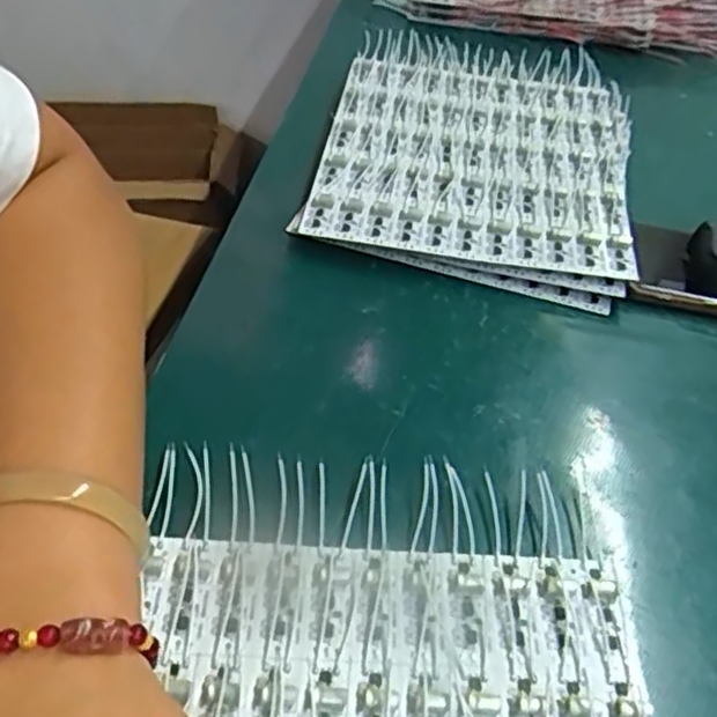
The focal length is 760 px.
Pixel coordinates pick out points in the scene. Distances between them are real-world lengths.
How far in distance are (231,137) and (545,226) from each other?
123.8cm

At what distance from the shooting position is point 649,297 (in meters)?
0.45

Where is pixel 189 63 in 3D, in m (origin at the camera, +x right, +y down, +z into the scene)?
(-0.351, -0.613, 1.583)

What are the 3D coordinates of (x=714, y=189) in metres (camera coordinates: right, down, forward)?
(0.339, -0.162, 0.728)

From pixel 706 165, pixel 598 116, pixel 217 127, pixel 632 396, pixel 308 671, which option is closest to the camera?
pixel 308 671

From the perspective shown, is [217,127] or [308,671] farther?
[217,127]

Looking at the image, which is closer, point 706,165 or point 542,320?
point 542,320

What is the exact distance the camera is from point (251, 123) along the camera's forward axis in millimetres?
1595

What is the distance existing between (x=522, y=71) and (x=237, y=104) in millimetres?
1118

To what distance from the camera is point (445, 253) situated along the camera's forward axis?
45.3 centimetres

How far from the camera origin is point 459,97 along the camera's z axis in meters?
0.57

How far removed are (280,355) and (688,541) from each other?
213 mm

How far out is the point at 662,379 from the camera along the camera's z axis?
40.5 cm

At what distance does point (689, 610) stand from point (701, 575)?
0.02m

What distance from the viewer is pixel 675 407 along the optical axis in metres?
0.39

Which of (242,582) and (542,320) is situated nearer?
(242,582)

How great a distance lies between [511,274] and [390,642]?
0.24 metres

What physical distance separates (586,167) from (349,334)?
22.0cm

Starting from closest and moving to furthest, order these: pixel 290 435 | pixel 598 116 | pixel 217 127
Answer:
pixel 290 435 < pixel 598 116 < pixel 217 127

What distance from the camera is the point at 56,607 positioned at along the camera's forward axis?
216mm

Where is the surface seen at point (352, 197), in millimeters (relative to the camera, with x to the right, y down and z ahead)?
(-4, -101, 480)

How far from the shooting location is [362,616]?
29.3 centimetres

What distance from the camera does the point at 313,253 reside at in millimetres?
462
